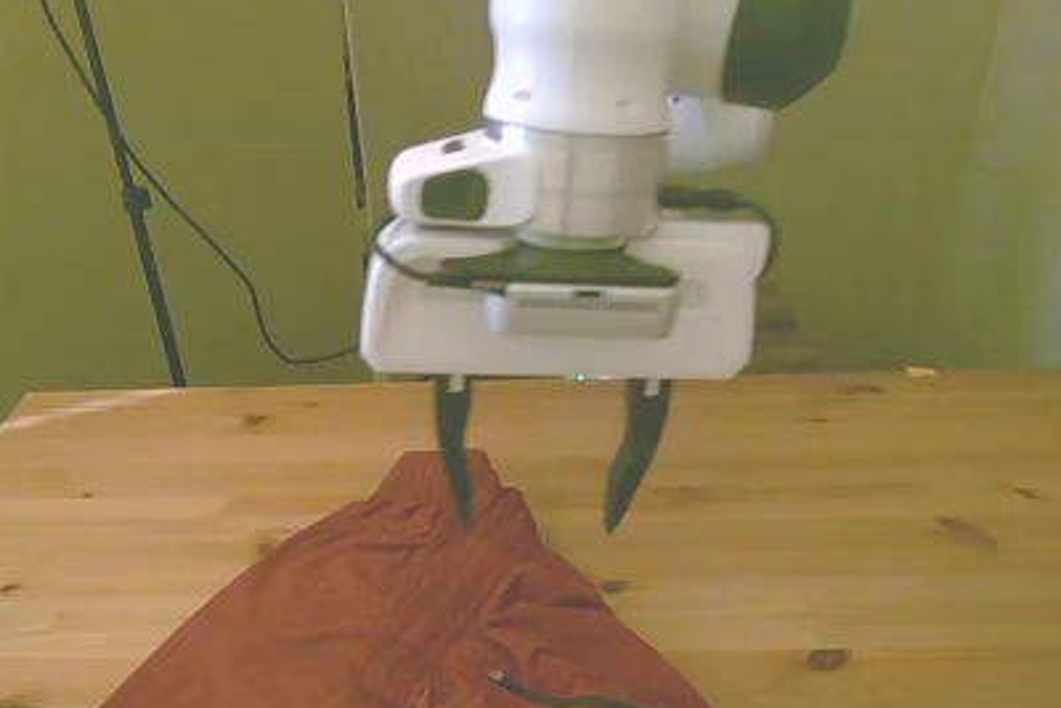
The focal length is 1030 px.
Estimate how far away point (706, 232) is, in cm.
49.9
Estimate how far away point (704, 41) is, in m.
0.505
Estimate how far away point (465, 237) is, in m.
0.482
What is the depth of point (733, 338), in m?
0.524
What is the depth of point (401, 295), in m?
0.503
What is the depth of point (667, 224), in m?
0.498
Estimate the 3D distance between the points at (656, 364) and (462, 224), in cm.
12.6
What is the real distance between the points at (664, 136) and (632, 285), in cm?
7.4
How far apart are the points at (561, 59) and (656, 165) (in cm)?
6.6
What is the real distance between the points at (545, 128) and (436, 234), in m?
0.070
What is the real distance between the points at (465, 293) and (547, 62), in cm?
11.4
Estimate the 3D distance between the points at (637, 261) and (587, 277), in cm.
2.5
